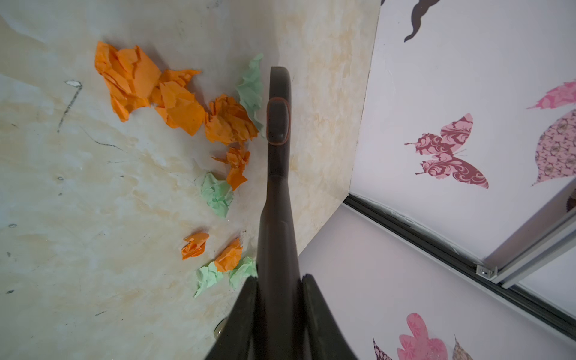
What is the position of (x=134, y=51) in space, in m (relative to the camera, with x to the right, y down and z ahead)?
(-0.095, -0.074, 0.132)

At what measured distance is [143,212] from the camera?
20.2 centimetres

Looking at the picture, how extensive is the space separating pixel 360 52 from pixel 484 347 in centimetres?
67.0

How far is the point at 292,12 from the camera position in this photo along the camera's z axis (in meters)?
0.238

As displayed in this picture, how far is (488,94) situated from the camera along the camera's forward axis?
38.3cm

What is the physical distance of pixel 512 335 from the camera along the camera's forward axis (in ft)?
1.540

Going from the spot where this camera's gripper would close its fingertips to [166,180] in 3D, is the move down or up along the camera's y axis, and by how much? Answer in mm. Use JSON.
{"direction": "up", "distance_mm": 41}

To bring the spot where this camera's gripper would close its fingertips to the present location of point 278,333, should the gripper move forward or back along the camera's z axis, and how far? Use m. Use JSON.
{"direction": "back", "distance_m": 0.026}

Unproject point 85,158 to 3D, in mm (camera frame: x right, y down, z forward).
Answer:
(-148, -9, 153)

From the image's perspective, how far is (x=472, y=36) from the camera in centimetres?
35.8

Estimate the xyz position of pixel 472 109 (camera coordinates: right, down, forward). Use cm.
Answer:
(39.5, -11.8, 41.1)

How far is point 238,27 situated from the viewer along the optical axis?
0.653 feet

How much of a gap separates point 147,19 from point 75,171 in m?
0.120

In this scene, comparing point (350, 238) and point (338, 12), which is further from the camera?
point (350, 238)

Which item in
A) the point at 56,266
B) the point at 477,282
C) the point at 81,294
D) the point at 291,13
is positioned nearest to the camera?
the point at 56,266

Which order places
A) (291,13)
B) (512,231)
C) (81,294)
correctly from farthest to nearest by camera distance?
(512,231)
(291,13)
(81,294)

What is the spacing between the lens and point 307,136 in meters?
0.367

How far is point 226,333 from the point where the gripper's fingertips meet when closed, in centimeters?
3.5

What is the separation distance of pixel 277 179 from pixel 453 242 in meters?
0.704

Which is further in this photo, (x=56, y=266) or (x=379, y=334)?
(x=379, y=334)

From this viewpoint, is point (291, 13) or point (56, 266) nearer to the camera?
point (56, 266)

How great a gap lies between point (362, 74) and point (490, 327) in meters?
0.635

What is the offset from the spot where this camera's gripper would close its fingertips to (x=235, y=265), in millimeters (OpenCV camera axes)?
(-73, 97, 244)

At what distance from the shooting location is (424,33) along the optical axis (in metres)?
0.396

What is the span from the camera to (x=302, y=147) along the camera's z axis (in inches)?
14.48

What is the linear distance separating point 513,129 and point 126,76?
603 mm

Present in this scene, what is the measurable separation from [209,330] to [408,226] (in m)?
0.628
